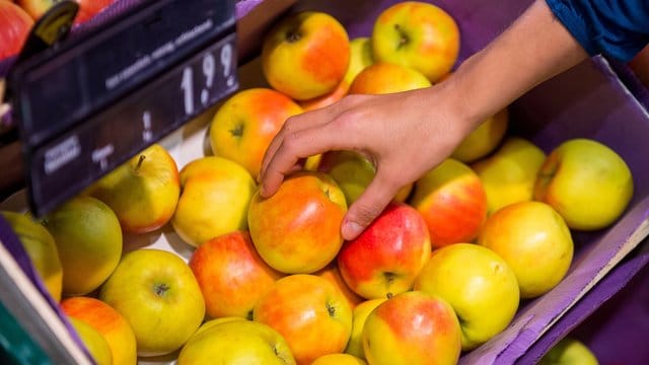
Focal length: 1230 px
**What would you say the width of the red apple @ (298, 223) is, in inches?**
3.0

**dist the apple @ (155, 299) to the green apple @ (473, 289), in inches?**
8.8

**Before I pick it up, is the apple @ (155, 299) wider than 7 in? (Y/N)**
N

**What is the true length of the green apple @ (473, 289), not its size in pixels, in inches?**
2.9

